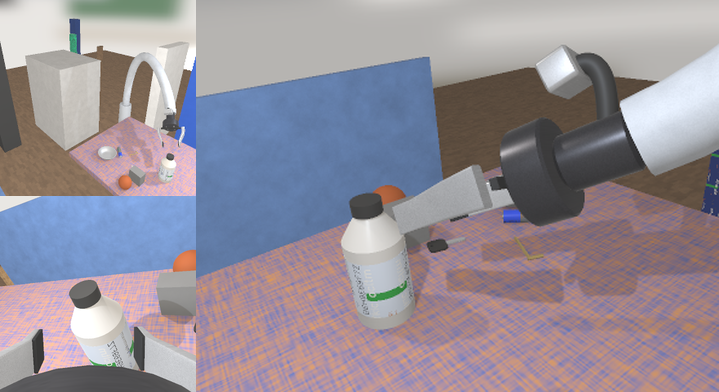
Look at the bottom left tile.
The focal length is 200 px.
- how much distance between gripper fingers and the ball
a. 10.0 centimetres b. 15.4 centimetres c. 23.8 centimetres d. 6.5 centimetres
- c
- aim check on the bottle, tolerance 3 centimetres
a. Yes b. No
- a
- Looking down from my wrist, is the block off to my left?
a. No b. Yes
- a
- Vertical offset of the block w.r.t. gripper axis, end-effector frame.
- Up 1.8 centimetres.
